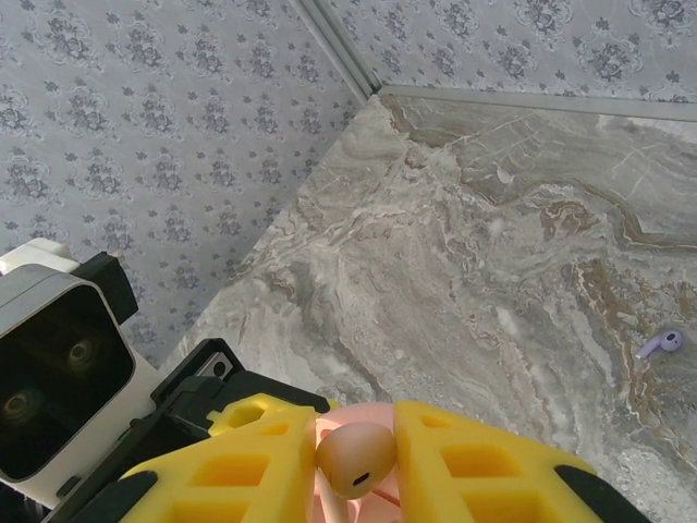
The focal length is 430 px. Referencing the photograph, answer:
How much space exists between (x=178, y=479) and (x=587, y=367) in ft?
1.175

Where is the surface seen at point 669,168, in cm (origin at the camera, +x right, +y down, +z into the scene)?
(29.4, -8.6, 38.7)

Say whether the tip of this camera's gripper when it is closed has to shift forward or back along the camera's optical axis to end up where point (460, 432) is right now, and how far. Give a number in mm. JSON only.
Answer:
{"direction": "back", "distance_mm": 19}

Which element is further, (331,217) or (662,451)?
(331,217)

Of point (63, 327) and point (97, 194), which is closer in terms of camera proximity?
point (63, 327)

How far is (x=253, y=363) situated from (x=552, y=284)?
1.235ft

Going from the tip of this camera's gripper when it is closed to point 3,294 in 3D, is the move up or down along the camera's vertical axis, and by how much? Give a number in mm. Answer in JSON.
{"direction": "up", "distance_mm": 27}

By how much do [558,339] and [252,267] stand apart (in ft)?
1.521

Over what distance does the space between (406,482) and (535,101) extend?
0.557 m

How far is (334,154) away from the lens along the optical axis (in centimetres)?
71.5

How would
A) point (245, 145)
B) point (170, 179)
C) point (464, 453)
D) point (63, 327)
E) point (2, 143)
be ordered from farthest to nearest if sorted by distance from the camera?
1. point (245, 145)
2. point (170, 179)
3. point (2, 143)
4. point (63, 327)
5. point (464, 453)

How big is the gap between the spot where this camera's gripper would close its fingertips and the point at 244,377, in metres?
0.070

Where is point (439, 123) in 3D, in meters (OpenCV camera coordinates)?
(0.127, -0.196, 0.603)

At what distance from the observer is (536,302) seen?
1.287 ft

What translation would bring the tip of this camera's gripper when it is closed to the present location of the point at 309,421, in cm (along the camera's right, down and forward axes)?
(-0.9, -0.4, -0.9)

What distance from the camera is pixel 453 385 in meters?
0.397

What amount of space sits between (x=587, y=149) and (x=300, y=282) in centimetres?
38.3

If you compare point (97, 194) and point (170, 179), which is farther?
point (170, 179)

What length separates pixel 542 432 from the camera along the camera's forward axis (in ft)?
1.101

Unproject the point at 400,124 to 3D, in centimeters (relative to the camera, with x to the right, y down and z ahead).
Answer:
(7.7, -21.2, 65.5)

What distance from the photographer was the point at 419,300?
1.531 feet

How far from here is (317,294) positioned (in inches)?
22.16

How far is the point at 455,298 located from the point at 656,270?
175 millimetres

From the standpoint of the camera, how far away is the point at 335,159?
2.320 feet

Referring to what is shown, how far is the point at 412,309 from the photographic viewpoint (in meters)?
0.466

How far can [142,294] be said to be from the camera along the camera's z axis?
68.2 cm

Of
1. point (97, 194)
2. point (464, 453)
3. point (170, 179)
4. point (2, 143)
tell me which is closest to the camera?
point (464, 453)
